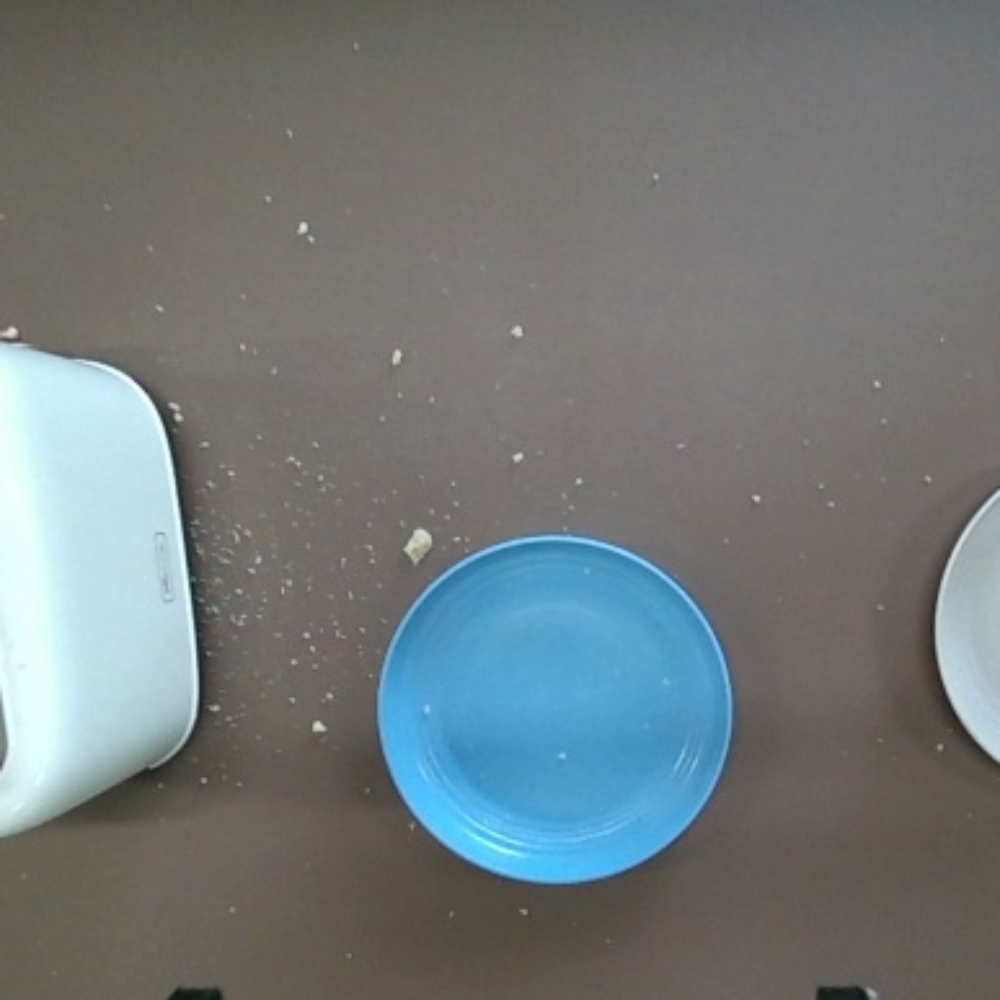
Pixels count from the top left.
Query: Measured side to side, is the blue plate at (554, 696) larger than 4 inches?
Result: Yep
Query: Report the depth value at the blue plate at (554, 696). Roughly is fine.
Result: Around 23 inches
